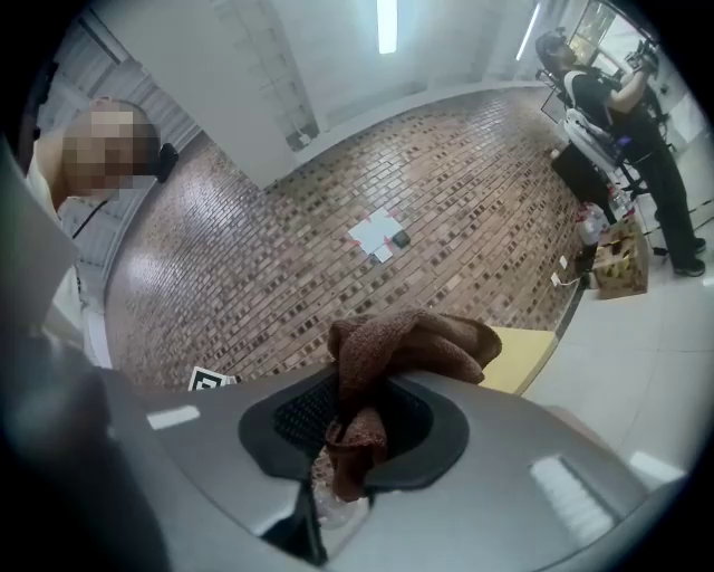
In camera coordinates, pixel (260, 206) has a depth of 122.5 cm.
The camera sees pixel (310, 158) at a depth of 125.0 cm.
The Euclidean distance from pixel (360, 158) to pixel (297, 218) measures 71.4 cm.
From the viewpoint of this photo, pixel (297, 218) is 116.0 cm away.
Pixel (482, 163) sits 109.0 cm from the camera.
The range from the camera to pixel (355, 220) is 110.8 cm.
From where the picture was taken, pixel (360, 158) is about 119.8 cm away.
